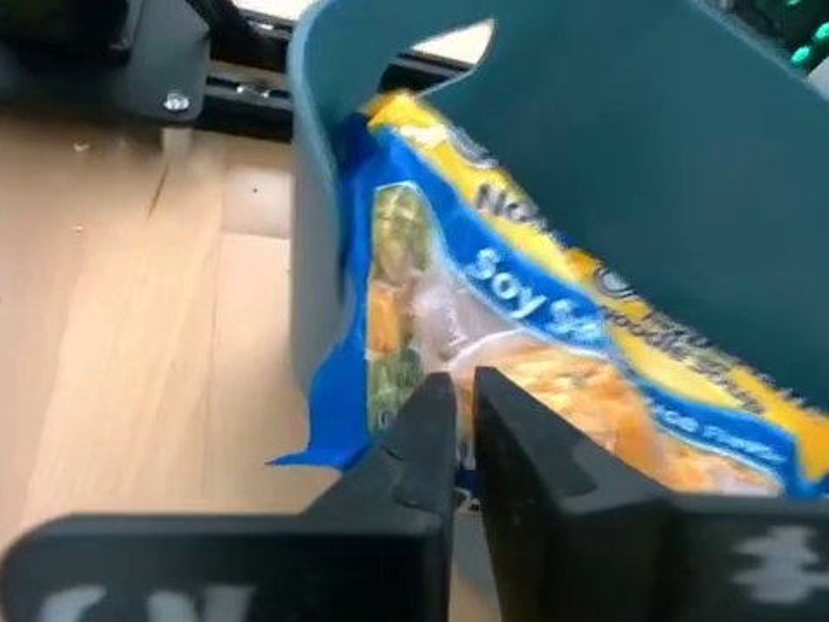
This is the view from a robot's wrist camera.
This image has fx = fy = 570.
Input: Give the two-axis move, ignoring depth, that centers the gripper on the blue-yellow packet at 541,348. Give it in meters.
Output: 0.021 to the right; 0.004 up
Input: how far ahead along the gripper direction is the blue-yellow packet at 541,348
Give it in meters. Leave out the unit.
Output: 0.019
